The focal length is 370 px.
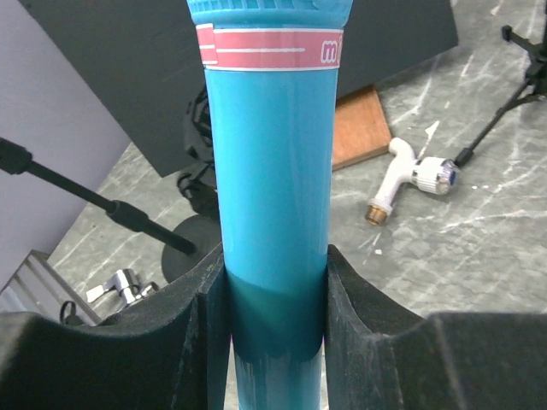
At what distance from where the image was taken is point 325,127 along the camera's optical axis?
94mm

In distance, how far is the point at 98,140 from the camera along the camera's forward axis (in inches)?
27.42

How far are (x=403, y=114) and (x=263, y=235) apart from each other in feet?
1.359

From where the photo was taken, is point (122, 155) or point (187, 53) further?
point (122, 155)

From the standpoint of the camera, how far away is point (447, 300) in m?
0.345

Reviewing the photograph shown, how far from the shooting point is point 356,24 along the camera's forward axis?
0.423 m

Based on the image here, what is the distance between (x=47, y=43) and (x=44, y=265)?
0.363 metres

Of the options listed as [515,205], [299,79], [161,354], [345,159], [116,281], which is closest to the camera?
[161,354]

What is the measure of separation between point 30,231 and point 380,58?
0.643 metres

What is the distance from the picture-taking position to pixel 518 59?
16.47 inches

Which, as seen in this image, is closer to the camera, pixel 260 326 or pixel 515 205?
pixel 260 326

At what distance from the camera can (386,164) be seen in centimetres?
43.8

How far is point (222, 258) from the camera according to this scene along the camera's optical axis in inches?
4.78

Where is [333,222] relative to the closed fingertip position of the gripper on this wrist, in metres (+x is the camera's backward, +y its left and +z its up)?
(-0.288, -0.069, -0.003)

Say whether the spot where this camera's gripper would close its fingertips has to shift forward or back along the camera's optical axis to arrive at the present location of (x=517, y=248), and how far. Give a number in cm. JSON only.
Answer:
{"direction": "forward", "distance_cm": 18.7}

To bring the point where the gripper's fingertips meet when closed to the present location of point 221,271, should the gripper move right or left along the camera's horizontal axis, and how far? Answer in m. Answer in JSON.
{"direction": "left", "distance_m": 0.018}

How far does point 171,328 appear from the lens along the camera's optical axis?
0.067 m

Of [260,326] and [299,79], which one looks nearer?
[299,79]

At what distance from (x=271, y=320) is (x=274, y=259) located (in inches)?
0.82

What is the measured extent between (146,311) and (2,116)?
2.135 feet

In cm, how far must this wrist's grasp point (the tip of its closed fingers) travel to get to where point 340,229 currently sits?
29.0

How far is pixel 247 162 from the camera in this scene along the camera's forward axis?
0.305ft

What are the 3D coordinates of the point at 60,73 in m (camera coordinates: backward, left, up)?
(-0.617, 0.346, 0.215)

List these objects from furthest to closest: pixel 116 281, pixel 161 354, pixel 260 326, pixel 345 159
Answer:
pixel 116 281
pixel 345 159
pixel 260 326
pixel 161 354

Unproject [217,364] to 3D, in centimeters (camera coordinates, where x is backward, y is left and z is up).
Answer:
(-10.2, 1.5, -4.3)

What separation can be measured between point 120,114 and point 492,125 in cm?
45.5

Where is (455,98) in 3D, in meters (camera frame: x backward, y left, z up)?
(-0.435, -0.220, 0.129)
